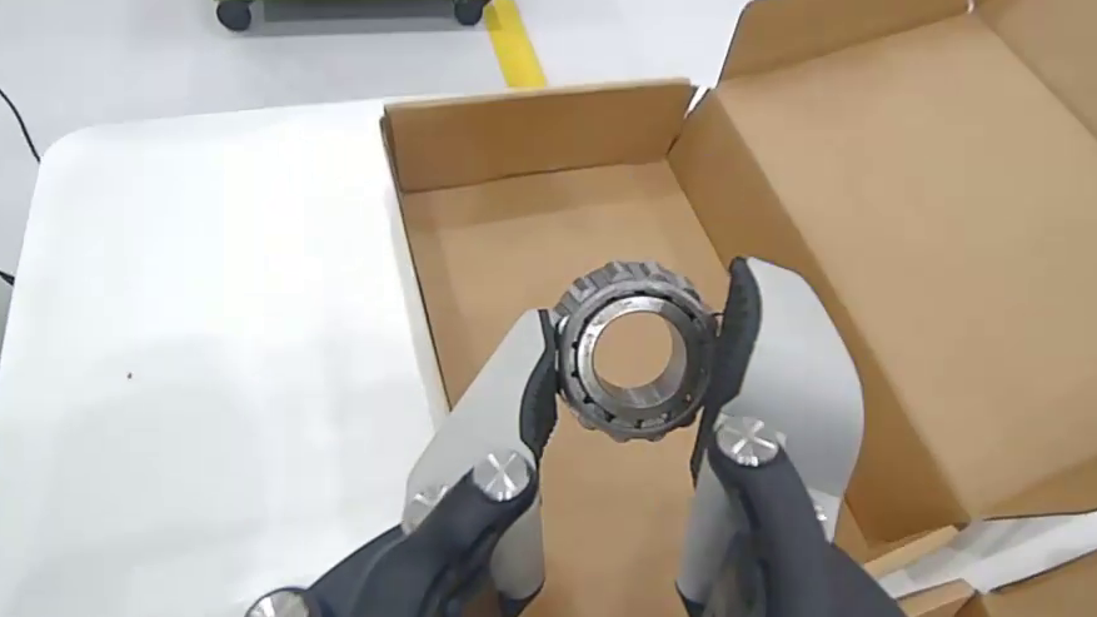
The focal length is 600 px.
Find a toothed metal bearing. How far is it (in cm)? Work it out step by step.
Pixel: (609, 293)
Edge pixels: (631, 263), (638, 438)
Span in pixels = √((638 − 631)² + (438 − 263)²) = 175 px
Physical span ≈ 3.6 cm
Distance = focal length × physical span / span in pixels = 600 × 3.6 / 175 = 12.3 cm
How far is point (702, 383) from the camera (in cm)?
12.3
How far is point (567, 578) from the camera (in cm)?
28.9
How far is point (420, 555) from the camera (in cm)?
7.6
